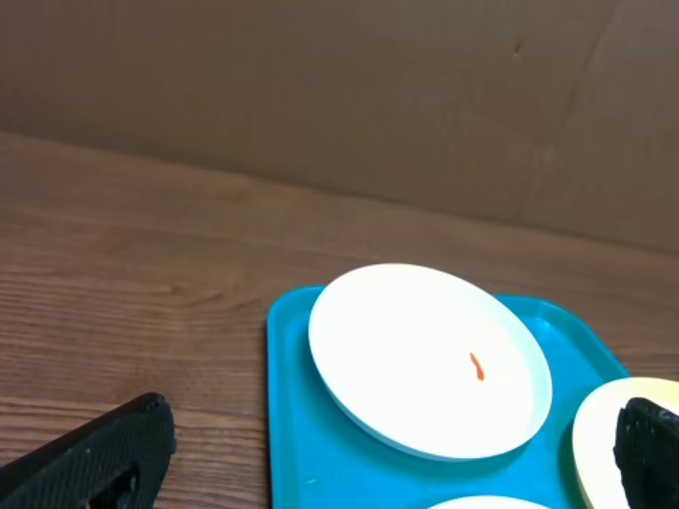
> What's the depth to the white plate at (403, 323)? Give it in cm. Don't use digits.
Thirty-eight centimetres.
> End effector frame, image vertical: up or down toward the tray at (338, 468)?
Down.
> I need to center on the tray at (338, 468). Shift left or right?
Left.
